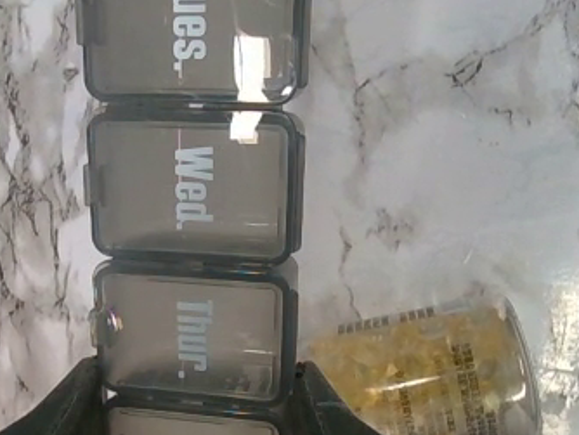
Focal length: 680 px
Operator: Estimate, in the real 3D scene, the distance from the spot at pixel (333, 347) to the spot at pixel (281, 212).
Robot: ~115 millimeters
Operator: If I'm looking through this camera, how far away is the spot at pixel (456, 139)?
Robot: Depth: 254 millimeters.
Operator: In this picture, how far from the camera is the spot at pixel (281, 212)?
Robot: Somewhere near 121 millimeters.
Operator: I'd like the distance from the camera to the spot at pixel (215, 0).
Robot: That's 116 millimeters.
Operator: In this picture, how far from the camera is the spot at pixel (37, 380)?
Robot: About 278 millimeters.
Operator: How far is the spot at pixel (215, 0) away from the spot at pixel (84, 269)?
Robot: Looks like 183 millimeters.
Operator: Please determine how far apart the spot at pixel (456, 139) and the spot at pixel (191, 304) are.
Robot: About 157 millimeters.
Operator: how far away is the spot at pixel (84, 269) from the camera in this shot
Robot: Depth: 274 millimeters.
